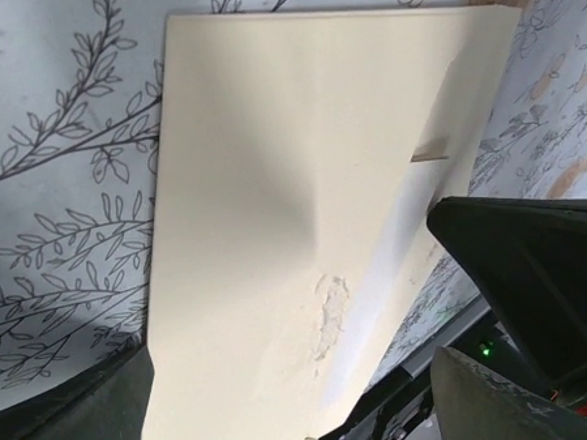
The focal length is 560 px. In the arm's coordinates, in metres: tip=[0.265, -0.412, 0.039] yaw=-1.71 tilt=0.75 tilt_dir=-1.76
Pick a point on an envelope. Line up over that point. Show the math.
Envelope: pixel (286, 216)
Going straight down, the gripper lands at: (224, 299)
Offset right in the image ≈ 0.024 m
Offset up in the image ≈ 0.018 m
Image right, in the arm's axes = (cos(yaw), sin(yaw)) = (cos(-1.71), sin(-1.71)) = (-0.139, -0.990)
Image up, in the arm's axes = (-sin(yaw), cos(yaw)) = (0.990, -0.139)
Move = offset right * image right + offset up * image up = 0.024 * (-0.139, -0.990) + 0.018 * (0.990, -0.139) = (0.014, -0.026) m
Target = tip + move = (0.265, -0.412) + (0.014, -0.026) = (0.279, -0.438) m
Length of the move = sqrt(0.014^2 + (-0.026)^2) = 0.030 m
Lined up before the move (within 0.02 m)? 0.030 >= 0.02, so no
